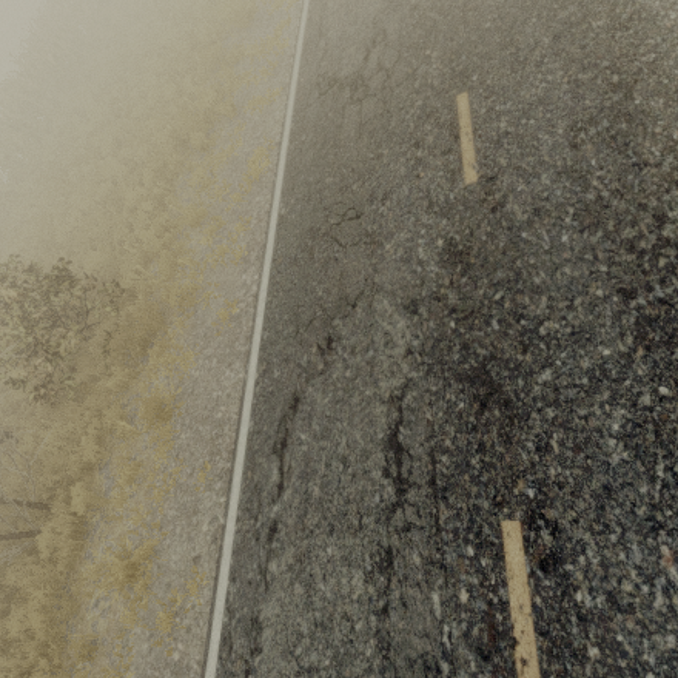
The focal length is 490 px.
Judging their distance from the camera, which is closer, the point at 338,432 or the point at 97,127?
the point at 338,432

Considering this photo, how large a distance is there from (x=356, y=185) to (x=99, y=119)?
1185 centimetres

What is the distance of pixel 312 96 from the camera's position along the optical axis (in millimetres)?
9398

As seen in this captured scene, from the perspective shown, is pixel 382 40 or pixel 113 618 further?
pixel 382 40

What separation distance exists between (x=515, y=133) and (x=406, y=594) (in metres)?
5.57

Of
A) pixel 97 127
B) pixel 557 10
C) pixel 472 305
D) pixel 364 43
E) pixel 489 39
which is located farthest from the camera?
pixel 97 127

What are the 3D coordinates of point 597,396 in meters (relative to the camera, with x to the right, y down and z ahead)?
(2.45, 0.53, 4.61)

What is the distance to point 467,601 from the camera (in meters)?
4.68

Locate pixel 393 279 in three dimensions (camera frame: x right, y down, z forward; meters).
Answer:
(0.74, -0.81, 6.48)

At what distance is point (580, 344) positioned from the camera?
15.9 feet

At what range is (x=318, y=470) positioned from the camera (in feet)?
20.2

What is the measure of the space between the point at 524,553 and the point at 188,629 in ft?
14.5

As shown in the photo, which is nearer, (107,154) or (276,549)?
(276,549)

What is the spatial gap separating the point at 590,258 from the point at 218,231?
23.0ft

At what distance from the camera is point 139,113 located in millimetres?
14226

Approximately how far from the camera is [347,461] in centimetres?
594

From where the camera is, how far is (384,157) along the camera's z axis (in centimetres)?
745

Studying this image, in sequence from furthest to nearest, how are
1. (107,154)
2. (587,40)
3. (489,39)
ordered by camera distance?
1. (107,154)
2. (489,39)
3. (587,40)

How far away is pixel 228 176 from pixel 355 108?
334cm

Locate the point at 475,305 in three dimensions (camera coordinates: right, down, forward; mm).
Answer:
(1599, -405, 5649)

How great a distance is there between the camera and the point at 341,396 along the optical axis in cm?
632

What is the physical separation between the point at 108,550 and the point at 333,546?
13.7ft

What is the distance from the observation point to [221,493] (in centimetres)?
715
